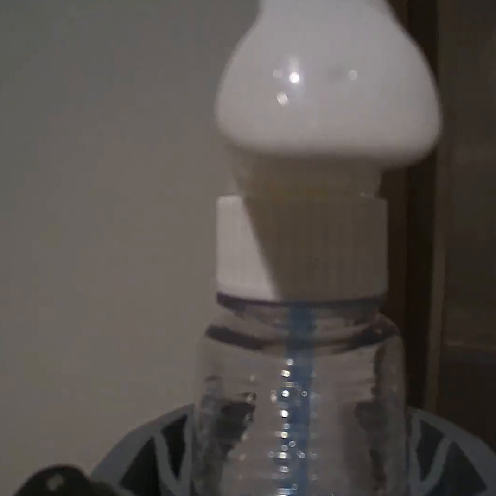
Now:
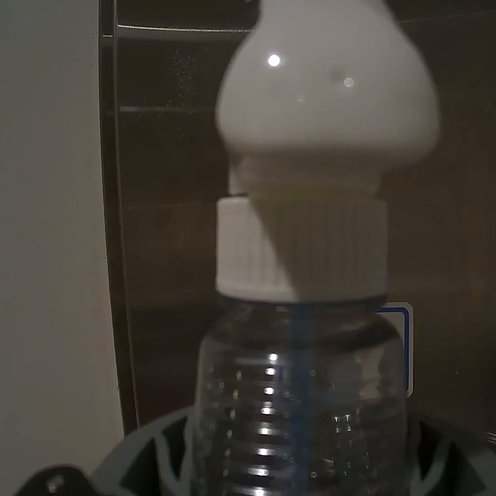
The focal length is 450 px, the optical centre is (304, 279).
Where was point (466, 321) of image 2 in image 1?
out of view
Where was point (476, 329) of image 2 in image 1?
out of view
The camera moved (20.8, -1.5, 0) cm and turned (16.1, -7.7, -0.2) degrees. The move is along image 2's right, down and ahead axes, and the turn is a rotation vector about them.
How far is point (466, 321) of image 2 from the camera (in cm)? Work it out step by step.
Same point in image 1: out of view, so can't triangulate
Depth by eye ≈ 27.8 cm
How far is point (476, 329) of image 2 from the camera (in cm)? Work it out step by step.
Same point in image 1: out of view, so can't triangulate
Depth by eye ≈ 28.0 cm
